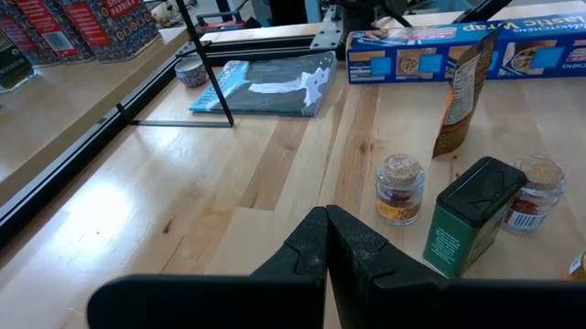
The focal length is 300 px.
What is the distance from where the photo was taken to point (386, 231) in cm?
27.3

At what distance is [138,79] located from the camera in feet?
0.92

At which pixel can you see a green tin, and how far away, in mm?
[472,215], 181 mm

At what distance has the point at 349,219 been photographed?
90 millimetres

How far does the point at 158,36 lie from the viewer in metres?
0.33

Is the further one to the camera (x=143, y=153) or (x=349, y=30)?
(x=349, y=30)

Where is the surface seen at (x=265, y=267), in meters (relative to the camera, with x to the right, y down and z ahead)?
(-0.006, 0.022, 0.063)

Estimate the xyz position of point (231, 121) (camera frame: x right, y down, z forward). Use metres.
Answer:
(-0.094, -0.068, 0.436)

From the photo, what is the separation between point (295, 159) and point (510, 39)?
306 millimetres

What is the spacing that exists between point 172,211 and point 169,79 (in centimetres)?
36.0

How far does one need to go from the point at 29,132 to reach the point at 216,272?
190 mm

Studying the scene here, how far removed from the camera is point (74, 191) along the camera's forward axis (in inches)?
15.85

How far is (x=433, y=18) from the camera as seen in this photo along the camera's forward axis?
527 millimetres

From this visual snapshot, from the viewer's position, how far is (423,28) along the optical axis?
0.42 m

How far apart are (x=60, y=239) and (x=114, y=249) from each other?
83 millimetres

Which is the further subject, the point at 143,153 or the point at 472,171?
the point at 143,153

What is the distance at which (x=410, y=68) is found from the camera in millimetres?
419

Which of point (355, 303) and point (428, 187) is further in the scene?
point (428, 187)
